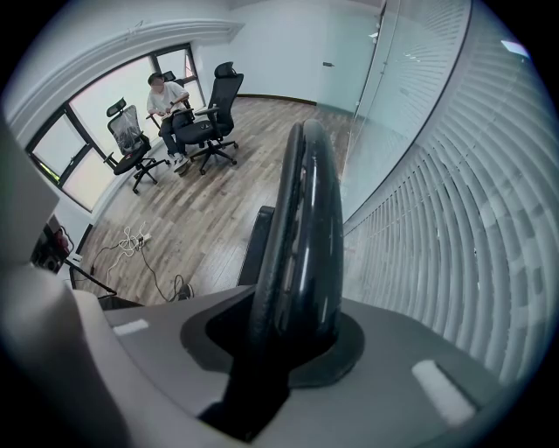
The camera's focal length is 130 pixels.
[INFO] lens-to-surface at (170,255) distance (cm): 97
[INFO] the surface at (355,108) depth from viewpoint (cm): 213
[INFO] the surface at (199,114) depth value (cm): 85
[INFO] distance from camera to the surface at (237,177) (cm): 139
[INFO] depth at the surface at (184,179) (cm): 140
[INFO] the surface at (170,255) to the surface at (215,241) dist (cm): 46
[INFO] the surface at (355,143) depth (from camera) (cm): 124
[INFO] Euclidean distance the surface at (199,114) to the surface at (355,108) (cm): 313
